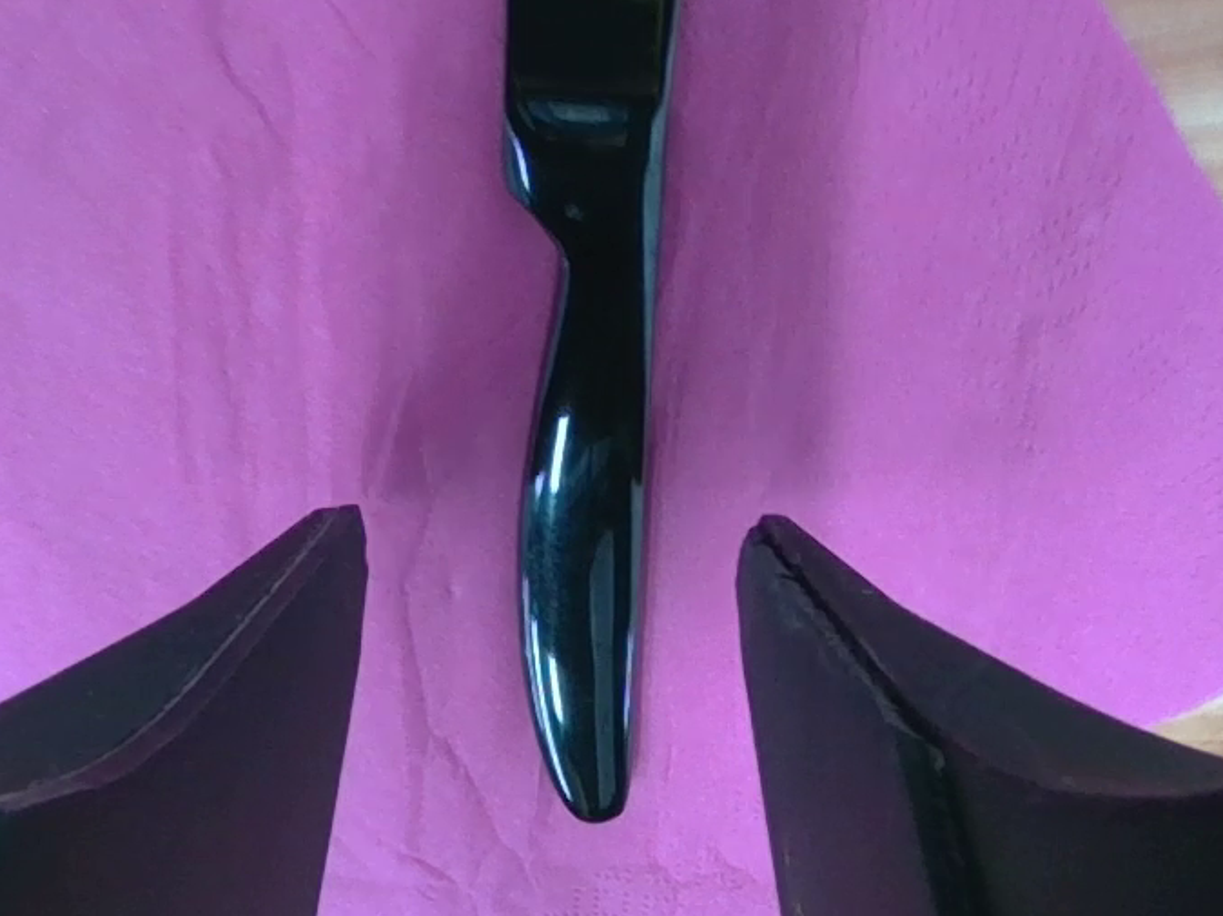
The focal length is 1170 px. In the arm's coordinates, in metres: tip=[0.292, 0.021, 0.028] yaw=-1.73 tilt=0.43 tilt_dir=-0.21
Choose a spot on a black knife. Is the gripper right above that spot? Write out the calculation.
Black knife: at (596, 165)
Where the gripper would land: (543, 506)
Gap right in the picture ~ 0.007 m
Gap up in the picture ~ 0.046 m
Picture right, in the arm's axes = (cos(yaw), sin(yaw)) = (cos(-1.73), sin(-1.73)) = (-0.159, -0.987)
Picture up, in the arm's axes = (-sin(yaw), cos(yaw)) = (0.987, -0.159)
Move = gap right * picture right + gap up * picture up = 0.007 * (-0.159, -0.987) + 0.046 * (0.987, -0.159) = (0.044, -0.014) m
Target = tip + move = (0.292, 0.021) + (0.044, -0.014) = (0.336, 0.007) m
Distance to move = sqrt(0.044**2 + (-0.014)**2) = 0.046 m
Lined up (within 0.02 m)? 0.046 >= 0.02, so no
